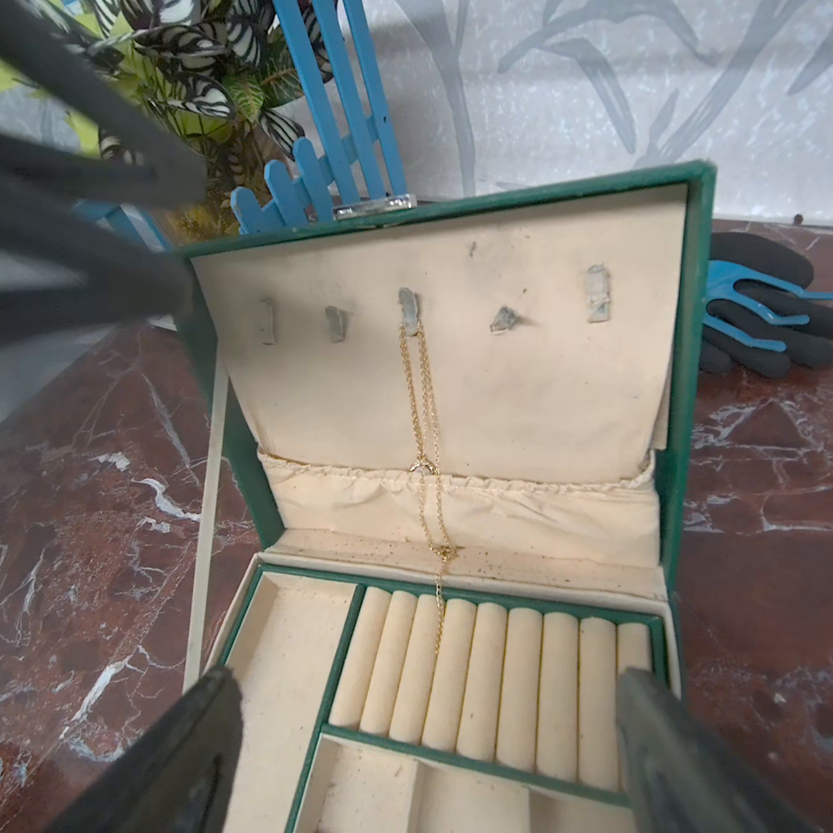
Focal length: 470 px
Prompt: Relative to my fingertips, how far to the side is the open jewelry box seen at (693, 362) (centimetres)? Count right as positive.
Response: 10.3

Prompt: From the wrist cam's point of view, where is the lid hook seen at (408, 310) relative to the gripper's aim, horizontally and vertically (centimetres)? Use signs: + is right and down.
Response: [-1.0, -3.5]

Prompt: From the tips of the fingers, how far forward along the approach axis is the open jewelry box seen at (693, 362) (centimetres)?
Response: 11.1

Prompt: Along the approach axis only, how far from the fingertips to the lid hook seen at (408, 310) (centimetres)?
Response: 14.7

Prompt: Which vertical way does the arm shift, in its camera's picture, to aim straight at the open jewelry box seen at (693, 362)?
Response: up

